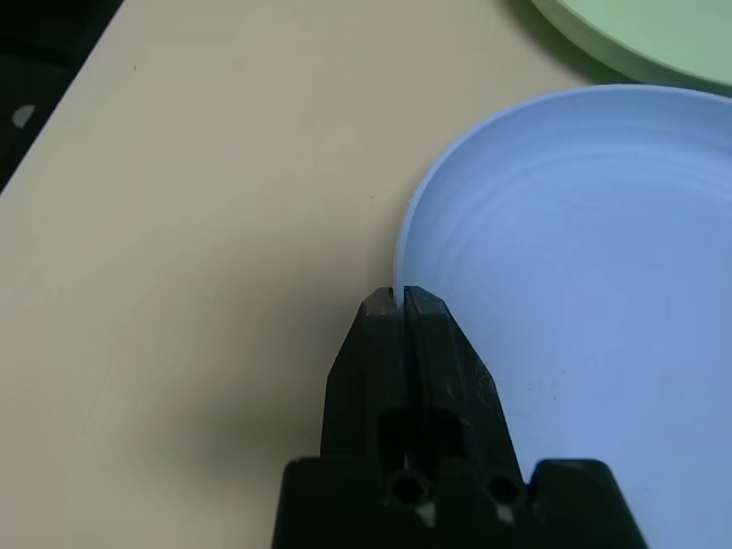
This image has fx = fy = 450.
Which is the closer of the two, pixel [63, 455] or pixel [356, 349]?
pixel [356, 349]
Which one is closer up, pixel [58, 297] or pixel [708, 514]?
pixel [708, 514]
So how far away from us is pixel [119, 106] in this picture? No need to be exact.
180 mm
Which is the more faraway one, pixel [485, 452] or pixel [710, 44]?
pixel [710, 44]
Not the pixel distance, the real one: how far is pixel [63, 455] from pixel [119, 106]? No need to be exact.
132 mm
